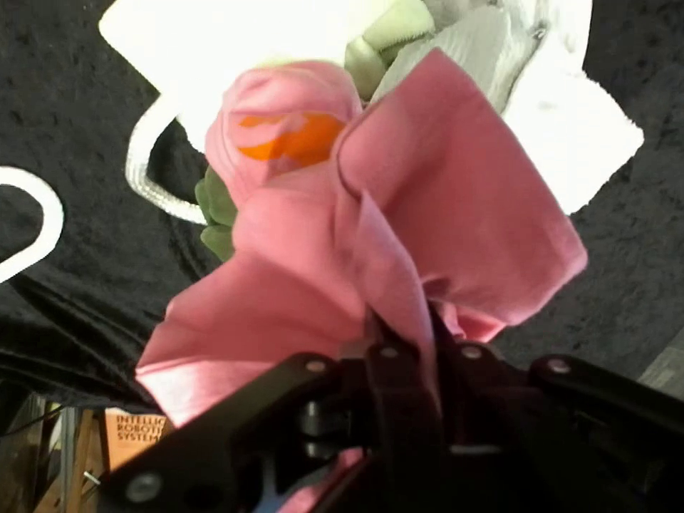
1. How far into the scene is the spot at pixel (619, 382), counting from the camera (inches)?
Maybe 4.7 in.
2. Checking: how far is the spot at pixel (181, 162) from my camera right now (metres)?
Maybe 0.401 m.
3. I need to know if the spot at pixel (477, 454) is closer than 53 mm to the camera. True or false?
false
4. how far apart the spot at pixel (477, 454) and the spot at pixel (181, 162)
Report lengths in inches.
Estimated: 14.0 in.
